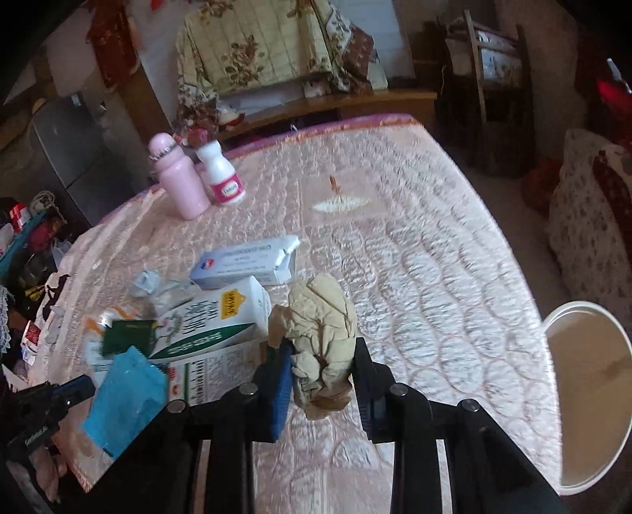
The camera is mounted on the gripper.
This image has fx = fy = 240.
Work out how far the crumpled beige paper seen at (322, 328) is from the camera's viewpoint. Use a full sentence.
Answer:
The depth of the crumpled beige paper seen at (322, 328) is 0.108 m.
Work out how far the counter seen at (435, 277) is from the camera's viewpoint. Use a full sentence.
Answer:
The depth of the counter seen at (435, 277) is 0.192 m.
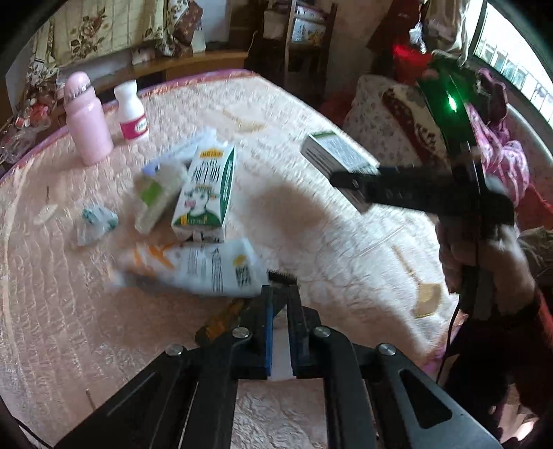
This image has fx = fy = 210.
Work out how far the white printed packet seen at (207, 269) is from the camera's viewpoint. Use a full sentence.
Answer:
The depth of the white printed packet seen at (207, 269) is 0.163 m.
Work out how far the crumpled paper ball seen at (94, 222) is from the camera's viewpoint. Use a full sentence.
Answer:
The depth of the crumpled paper ball seen at (94, 222) is 0.164 m.
